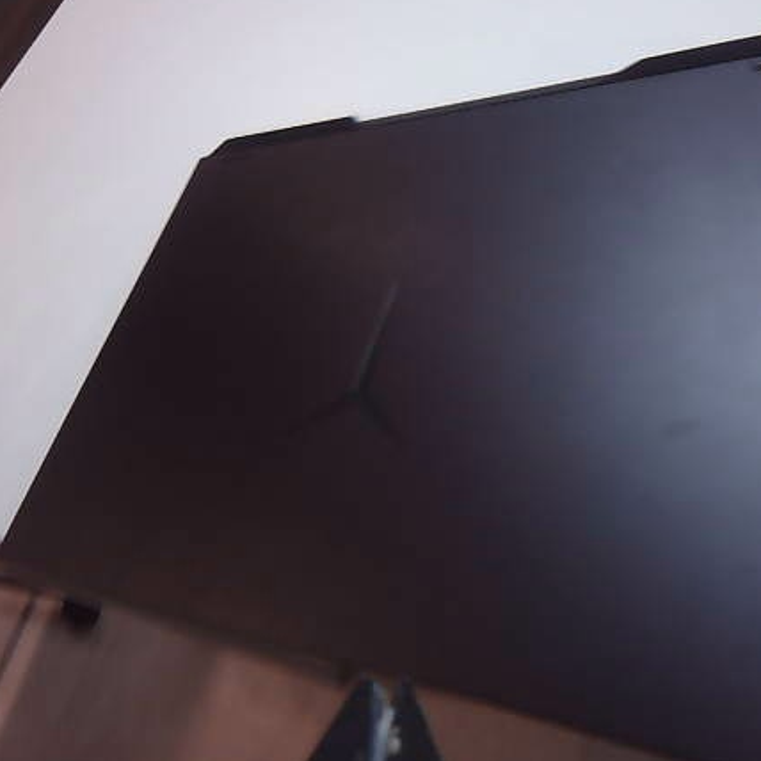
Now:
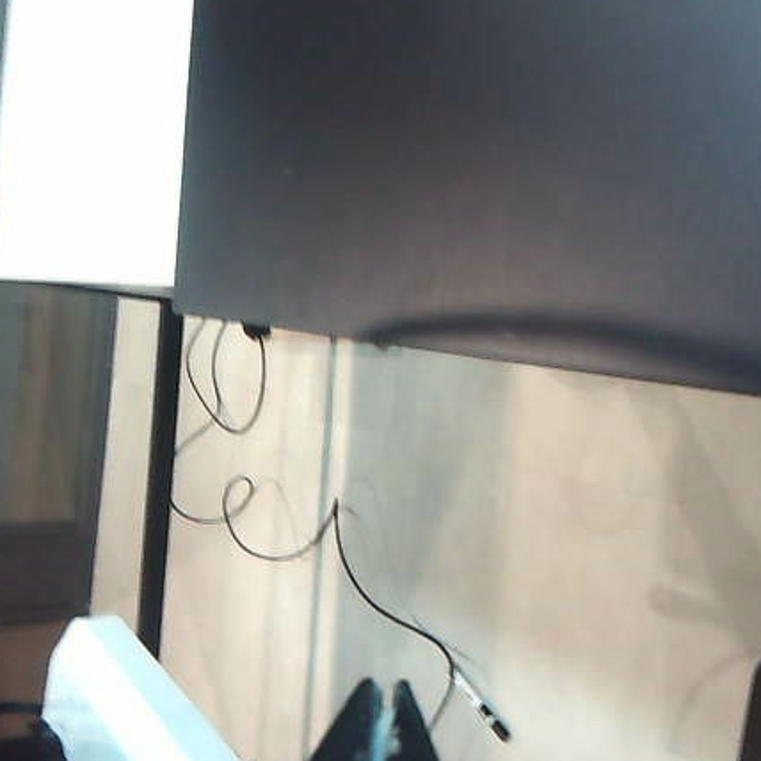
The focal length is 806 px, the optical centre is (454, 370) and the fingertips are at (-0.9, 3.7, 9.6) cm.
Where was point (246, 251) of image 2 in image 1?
[80, 531]
